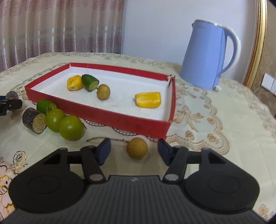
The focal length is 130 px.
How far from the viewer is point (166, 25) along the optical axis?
971mm

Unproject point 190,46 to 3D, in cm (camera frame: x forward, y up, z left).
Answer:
(37.5, 21.7, -19.4)

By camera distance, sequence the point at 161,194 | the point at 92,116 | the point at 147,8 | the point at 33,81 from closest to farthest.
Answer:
1. the point at 161,194
2. the point at 92,116
3. the point at 33,81
4. the point at 147,8

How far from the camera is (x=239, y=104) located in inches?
12.86

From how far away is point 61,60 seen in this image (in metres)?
0.512

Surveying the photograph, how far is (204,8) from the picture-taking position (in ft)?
2.339

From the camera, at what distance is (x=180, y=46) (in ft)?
3.324

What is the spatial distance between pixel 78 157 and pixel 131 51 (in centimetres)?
137.5

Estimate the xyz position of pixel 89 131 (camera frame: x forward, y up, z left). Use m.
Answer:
(0.183, -0.034, 0.067)

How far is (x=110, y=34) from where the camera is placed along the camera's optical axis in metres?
1.189

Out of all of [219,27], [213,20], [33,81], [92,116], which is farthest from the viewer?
[213,20]

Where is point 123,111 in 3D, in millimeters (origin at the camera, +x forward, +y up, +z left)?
(234, -4, 20)

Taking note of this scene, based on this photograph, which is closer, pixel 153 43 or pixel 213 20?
pixel 213 20

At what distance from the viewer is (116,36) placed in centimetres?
125.4

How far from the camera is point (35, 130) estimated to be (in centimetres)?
15.3

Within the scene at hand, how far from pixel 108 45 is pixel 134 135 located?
131.4 cm

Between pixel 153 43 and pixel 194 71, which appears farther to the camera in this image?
pixel 153 43

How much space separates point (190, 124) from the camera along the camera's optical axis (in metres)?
0.221

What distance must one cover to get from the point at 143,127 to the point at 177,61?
3.626 ft

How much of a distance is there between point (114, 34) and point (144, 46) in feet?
1.212

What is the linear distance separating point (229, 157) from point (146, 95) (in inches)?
7.43

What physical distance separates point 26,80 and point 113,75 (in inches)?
12.35

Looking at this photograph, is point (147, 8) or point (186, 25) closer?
point (186, 25)
